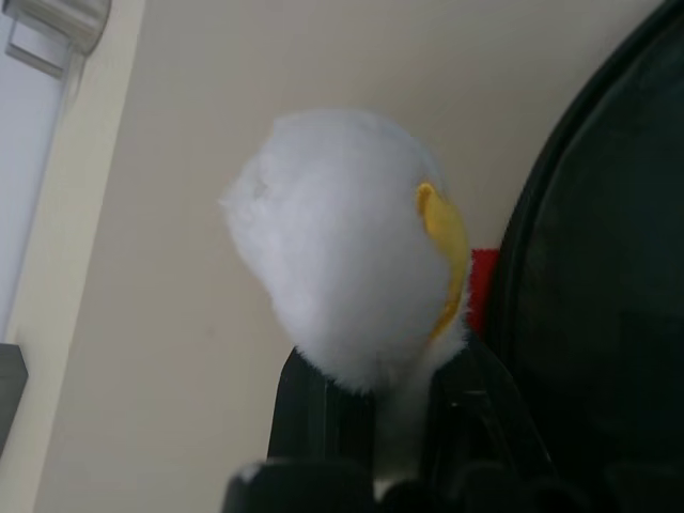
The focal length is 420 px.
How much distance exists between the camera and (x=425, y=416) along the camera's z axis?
0.067 meters

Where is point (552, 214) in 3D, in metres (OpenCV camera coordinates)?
(0.052, -0.011, 0.103)

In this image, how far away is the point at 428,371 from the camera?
6.6cm

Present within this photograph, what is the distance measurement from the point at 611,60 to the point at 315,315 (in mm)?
97

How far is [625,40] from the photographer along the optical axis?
100mm

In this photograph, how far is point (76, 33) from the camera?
1.298 ft

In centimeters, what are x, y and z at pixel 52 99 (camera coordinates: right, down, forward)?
(-31.2, -17.0, 44.7)

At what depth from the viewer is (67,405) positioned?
303 millimetres

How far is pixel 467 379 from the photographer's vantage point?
0.211 ft

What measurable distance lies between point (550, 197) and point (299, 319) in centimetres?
7.6

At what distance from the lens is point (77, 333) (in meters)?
0.319

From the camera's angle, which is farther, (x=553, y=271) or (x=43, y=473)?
(x=43, y=473)

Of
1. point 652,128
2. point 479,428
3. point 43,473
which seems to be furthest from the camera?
point 43,473

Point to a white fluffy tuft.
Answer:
[343,245]

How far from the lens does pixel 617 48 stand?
0.352 ft

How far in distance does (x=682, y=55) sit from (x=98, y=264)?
34.6cm

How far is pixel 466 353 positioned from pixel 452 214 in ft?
0.076

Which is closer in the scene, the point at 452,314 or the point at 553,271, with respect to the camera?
the point at 452,314
